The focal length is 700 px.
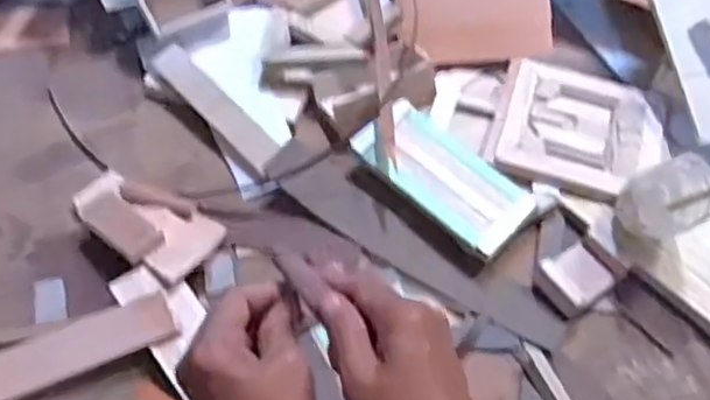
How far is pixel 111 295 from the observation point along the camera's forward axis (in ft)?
2.012

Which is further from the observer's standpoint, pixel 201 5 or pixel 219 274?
pixel 201 5

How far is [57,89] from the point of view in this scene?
750 mm

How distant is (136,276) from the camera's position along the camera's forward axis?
2.023ft

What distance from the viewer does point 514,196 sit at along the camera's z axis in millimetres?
649

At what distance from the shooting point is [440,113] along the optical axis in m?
0.709

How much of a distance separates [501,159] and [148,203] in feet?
1.084

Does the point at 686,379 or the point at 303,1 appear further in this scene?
the point at 303,1

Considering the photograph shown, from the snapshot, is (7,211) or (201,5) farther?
(201,5)

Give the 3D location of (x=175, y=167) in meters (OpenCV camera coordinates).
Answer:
(-0.174, -0.032, 0.715)

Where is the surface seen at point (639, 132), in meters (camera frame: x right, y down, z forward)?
(0.289, -0.069, 0.686)

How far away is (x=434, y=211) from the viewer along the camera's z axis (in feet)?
2.110

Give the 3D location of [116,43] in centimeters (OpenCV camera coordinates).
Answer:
(-25.1, -16.6, 78.2)

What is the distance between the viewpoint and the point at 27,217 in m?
0.683

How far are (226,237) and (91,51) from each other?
10.83 inches

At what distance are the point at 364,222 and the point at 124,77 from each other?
301 millimetres

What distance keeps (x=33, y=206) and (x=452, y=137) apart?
39.9cm

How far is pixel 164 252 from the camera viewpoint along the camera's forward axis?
0.624 metres

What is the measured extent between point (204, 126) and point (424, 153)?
0.733ft

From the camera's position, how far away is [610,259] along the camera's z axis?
63.7 centimetres

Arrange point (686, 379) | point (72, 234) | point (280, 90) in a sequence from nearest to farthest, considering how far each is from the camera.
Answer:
point (686, 379) → point (72, 234) → point (280, 90)

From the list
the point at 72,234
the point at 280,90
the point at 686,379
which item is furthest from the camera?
the point at 280,90

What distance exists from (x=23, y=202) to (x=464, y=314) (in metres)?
0.421
